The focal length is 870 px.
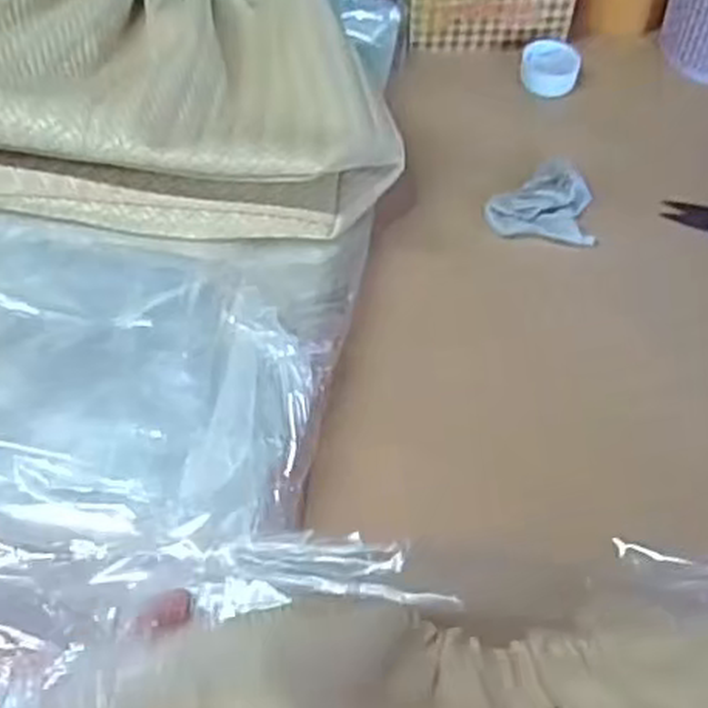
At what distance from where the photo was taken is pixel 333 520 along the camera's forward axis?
0.458 metres

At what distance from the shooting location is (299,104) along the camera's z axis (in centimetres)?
55.1

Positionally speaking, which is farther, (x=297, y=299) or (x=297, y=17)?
(x=297, y=17)

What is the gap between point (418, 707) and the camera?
12.90 inches

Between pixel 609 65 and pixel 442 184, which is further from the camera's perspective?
pixel 609 65

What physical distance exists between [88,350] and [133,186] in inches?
4.20

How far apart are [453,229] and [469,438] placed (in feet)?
0.513

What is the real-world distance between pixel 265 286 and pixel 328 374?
0.066 m

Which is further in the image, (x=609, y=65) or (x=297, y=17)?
(x=609, y=65)

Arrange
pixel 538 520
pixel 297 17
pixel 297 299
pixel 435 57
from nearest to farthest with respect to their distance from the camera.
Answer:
pixel 538 520 → pixel 297 299 → pixel 297 17 → pixel 435 57

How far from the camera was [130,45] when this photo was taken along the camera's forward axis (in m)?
0.610

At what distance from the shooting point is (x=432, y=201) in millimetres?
598

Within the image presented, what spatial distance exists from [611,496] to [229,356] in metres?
0.223

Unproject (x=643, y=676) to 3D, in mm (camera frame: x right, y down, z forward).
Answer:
(124, 138, 353)

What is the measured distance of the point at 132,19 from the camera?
0.620 m

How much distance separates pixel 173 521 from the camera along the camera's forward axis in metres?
0.441

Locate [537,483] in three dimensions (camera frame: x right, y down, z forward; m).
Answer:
(0.101, 0.073, 0.470)

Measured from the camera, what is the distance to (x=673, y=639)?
36.4 centimetres

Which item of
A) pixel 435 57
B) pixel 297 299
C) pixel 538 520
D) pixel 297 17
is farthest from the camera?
pixel 435 57

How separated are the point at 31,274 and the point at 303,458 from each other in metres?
0.208

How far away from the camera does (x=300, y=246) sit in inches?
21.52

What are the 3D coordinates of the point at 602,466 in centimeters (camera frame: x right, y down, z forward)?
(13.8, 6.4, 47.5)

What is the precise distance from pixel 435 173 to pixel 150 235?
19.4cm
